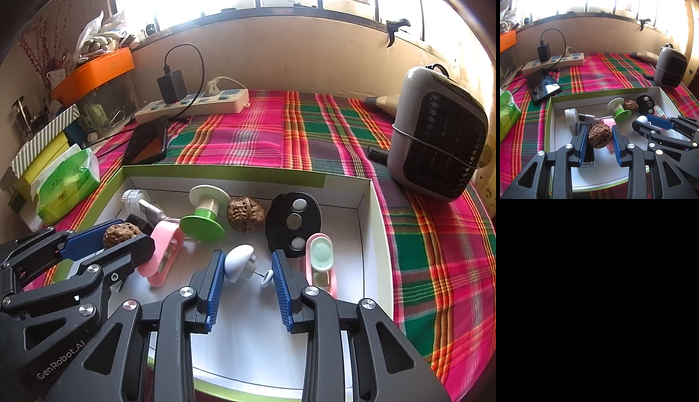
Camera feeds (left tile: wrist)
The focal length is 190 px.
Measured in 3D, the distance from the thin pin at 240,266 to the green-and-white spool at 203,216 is 4.4 cm.
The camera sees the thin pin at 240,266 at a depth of 10.6 cm.
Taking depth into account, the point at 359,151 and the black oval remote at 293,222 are 16.2 cm apart.
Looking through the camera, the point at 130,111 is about 43.4 cm away.
